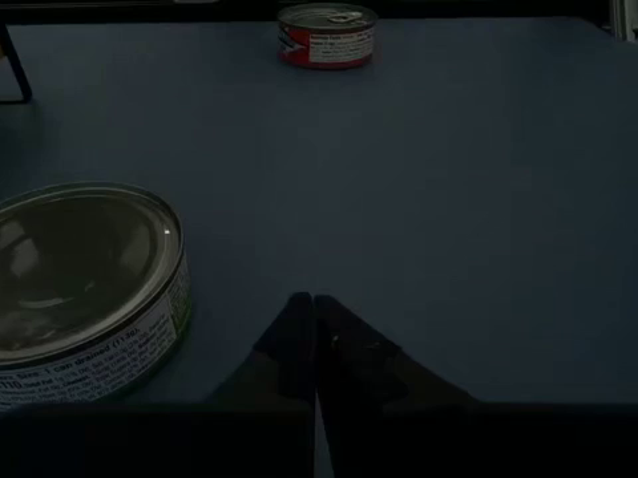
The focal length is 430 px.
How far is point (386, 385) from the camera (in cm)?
6.3
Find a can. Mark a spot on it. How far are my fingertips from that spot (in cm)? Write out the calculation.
Where the fingertips would meet: at (319, 318), depth: about 11.0 cm
Can: at (324, 28), depth: about 33.6 cm
Ahead = object depth - fingertip depth = 33.6 - 11.0 = 22.6 cm
Right of the fingertips: about 2.6 cm
Down from the fingertips: about -18.8 cm
Distance = sqrt(ahead^2 + right^2 + down^2) = sqrt(22.6^2 + 2.6^2 + (-18.8)^2) = 29.5 cm
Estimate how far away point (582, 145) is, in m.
0.256
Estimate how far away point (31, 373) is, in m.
0.115
